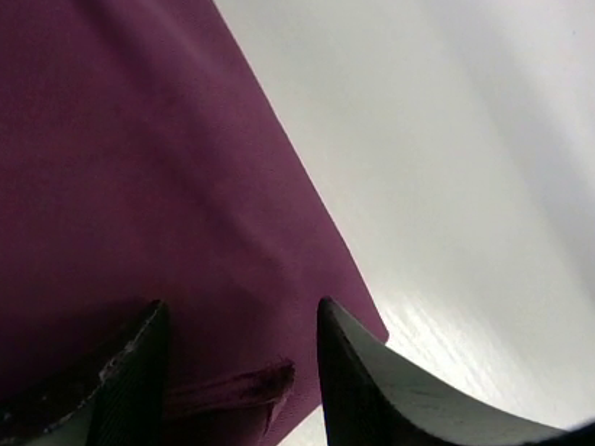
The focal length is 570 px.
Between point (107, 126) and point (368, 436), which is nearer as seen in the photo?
point (368, 436)

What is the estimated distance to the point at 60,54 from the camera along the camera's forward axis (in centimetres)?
13.4

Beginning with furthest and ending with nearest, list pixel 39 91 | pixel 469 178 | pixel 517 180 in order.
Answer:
pixel 517 180
pixel 469 178
pixel 39 91

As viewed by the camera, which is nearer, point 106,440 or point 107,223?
point 106,440

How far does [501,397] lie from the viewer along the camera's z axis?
0.831 ft

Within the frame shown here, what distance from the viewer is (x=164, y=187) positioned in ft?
0.494

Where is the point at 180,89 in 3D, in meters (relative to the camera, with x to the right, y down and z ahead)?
(-0.032, -0.036, 0.152)

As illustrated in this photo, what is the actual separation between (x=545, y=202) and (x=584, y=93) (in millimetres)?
72

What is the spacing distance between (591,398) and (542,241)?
9.4 centimetres

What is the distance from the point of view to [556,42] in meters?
0.296

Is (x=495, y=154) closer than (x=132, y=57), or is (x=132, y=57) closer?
(x=132, y=57)

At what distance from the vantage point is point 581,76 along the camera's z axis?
31.1 cm

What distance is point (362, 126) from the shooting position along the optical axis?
0.205m

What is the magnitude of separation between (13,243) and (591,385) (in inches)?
11.59

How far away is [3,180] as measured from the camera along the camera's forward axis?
0.408 feet

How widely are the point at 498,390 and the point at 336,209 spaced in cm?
12.1

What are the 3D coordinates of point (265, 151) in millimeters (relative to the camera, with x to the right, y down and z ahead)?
(-10, -22, 173)

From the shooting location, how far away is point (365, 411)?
0.089 m

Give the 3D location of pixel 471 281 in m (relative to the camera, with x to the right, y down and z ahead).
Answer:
(0.071, 0.024, 0.242)

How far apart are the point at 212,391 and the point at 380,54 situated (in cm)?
13.3

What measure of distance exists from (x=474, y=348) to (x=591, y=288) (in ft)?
0.347

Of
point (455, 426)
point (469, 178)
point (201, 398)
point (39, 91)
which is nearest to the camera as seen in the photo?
point (455, 426)

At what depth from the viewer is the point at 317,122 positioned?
0.191m
